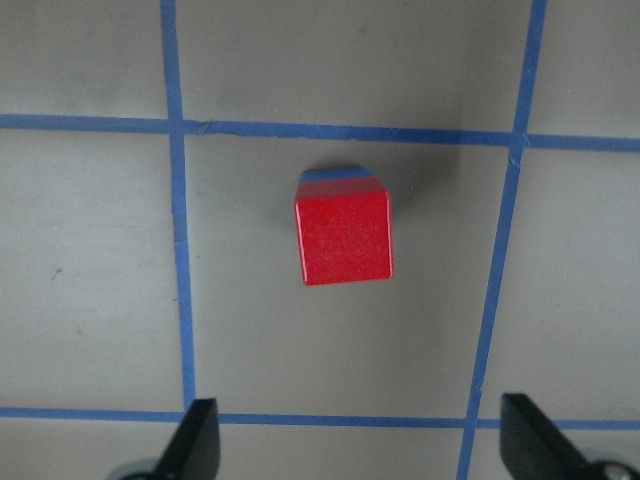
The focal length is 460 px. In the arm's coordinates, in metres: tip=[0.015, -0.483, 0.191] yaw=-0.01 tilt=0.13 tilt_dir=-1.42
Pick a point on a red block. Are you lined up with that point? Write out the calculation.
Red block: pixel (343, 205)
Going straight down, the gripper lands at: (334, 259)
Gap right in the picture ≈ 0.001 m
Gap up in the picture ≈ 0.055 m
Picture right, in the arm's axes = (cos(yaw), sin(yaw)) = (cos(-0.01), sin(-0.01)) = (1.000, -0.010)
Picture up, in the arm's axes = (-sin(yaw), cos(yaw)) = (0.010, 1.000)
Move = gap right × picture right + gap up × picture up = 0.001 × (1.000, -0.010) + 0.055 × (0.010, 1.000) = (0.002, 0.055) m
Goal = tip + move = (0.015, -0.483) + (0.002, 0.055) = (0.017, -0.428) m
Length of the move = √(0.002² + 0.055²) = 0.055 m
Lined up (within 0.02 m)? 0.055 ≥ 0.02, so no
